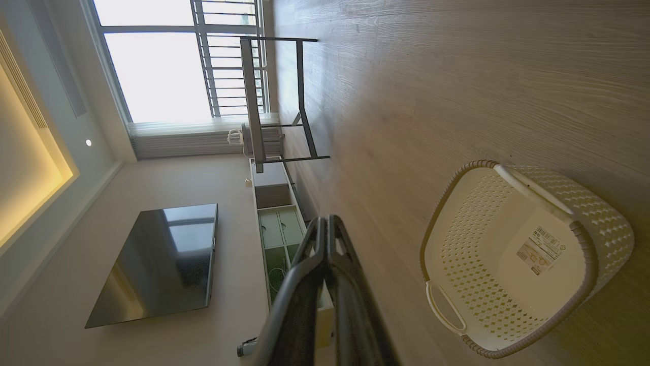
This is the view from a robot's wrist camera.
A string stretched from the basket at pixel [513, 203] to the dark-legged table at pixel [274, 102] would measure 347 centimetres.
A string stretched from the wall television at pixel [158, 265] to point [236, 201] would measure 100 centimetres.
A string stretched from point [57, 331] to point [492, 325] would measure 231 centimetres.
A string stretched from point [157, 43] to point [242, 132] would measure 156 centimetres.
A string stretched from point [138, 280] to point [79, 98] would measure 243 centimetres.
